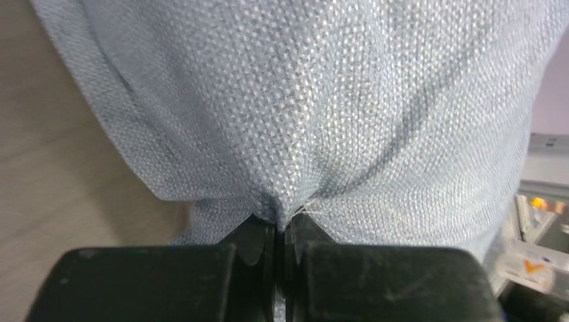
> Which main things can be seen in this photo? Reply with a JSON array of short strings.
["fabric", "gripper", "brown surface", "blurry orange and white items"]
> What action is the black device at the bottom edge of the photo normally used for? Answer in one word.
Gripping
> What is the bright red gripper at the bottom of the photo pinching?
The gripper is black, not bright red, and it is pinching a light grey-blue cloth.
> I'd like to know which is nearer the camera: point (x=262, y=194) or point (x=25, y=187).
Point (x=262, y=194) is in front.
